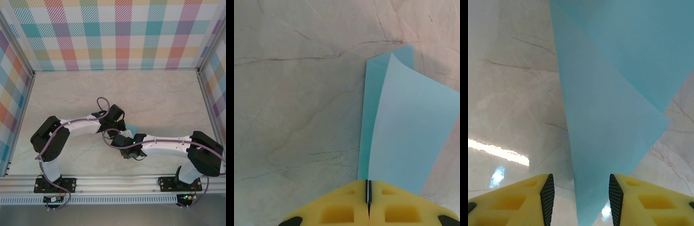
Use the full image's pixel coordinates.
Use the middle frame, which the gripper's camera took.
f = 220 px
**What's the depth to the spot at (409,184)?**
Close to 157 mm.

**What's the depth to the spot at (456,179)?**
Close to 198 mm.

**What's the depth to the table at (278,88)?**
Close to 92 mm.

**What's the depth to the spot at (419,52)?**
Close to 120 mm.

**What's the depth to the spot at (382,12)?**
Close to 101 mm.

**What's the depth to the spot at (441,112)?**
Close to 139 mm.

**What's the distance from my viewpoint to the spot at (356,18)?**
Estimated at 96 mm.

